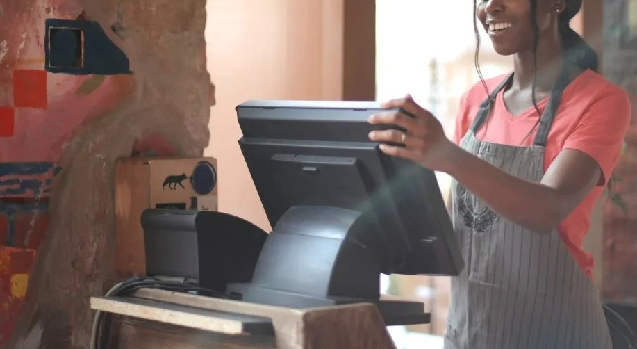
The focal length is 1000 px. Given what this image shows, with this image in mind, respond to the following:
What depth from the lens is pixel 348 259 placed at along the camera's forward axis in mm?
1428

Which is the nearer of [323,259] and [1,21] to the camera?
[323,259]

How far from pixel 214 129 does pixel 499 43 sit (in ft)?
2.56

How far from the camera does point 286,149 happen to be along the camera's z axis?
1.52 metres

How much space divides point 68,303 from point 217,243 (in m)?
0.45

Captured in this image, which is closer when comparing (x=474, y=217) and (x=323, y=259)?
(x=323, y=259)

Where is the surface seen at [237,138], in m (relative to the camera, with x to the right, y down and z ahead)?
(-0.19, -0.09, 2.39)

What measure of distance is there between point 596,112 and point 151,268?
82 centimetres

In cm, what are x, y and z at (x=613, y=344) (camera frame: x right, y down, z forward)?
(98, 56, 328)

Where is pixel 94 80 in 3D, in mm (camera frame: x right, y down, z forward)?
(-430, -180, 1940)

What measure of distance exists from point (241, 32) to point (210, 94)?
0.31 meters

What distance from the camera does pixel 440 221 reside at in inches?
55.4

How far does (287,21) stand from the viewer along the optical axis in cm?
250

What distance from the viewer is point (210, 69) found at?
235cm

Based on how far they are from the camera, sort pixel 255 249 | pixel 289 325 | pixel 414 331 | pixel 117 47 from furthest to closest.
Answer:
pixel 414 331
pixel 117 47
pixel 255 249
pixel 289 325

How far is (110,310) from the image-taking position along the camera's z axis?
1.58 m

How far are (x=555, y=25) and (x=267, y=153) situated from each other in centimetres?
68

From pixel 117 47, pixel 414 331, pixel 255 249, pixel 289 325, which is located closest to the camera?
pixel 289 325

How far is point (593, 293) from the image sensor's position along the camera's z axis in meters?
1.87

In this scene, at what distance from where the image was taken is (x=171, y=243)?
5.50 ft

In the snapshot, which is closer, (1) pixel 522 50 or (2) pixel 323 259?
(2) pixel 323 259

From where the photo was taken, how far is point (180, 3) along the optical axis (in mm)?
2083

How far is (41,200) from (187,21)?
0.50 m
